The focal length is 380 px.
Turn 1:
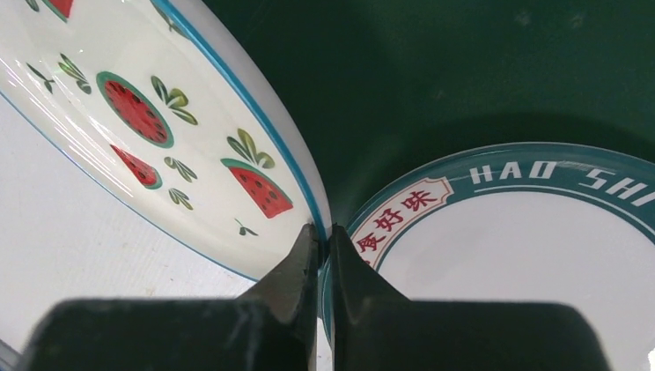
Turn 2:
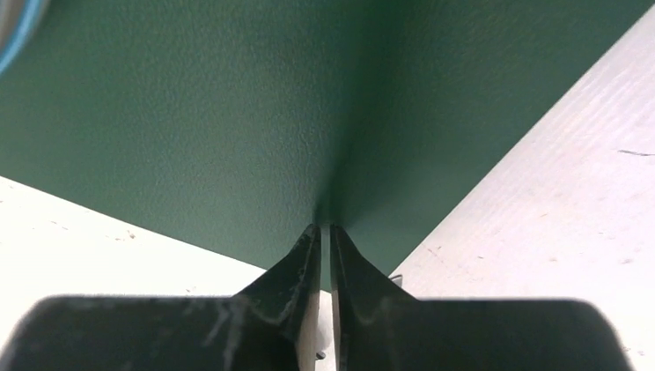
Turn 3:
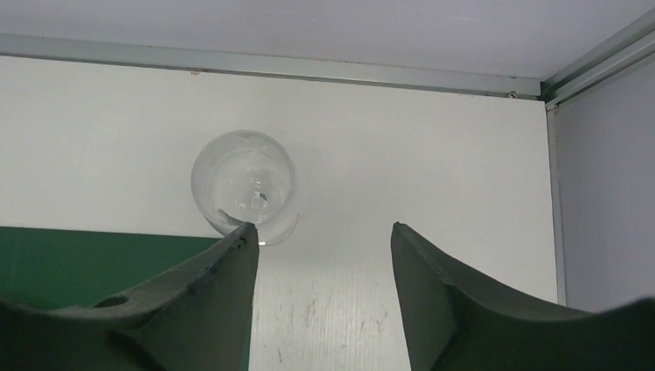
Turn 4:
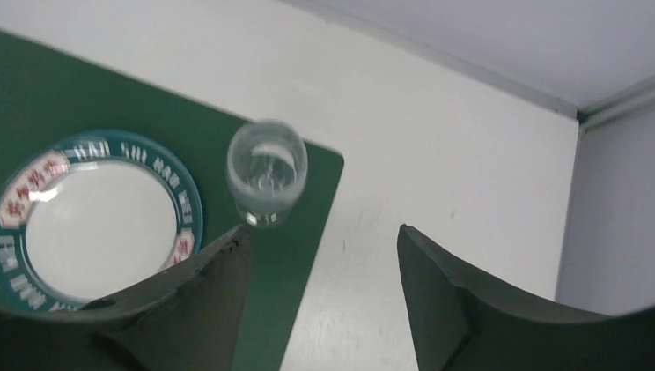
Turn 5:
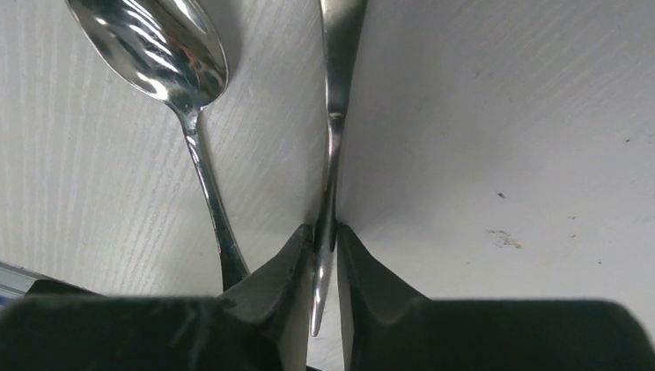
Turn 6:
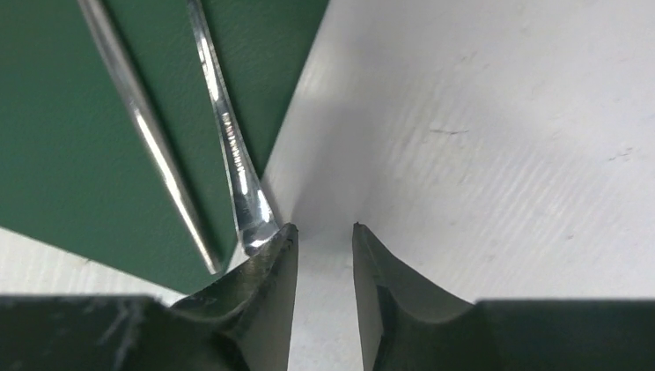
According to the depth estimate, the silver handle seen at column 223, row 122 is 5.5 inches from the camera.
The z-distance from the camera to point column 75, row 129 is 5.7 inches.
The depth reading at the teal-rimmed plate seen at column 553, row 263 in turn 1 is 7.5 inches.
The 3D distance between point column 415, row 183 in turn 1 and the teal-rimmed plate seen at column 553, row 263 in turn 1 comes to 3.3 inches.
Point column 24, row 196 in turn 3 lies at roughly 14.7 inches from the camera.
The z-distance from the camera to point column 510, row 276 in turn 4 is 19.6 inches.
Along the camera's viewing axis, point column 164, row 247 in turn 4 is 16.3 inches out.
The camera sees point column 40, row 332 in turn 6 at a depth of 1.3 inches.
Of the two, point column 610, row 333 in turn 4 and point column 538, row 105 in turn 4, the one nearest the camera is point column 610, row 333 in turn 4.
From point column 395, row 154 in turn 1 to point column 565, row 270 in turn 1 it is 4.1 inches.
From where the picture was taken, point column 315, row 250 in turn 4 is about 18.0 inches away.
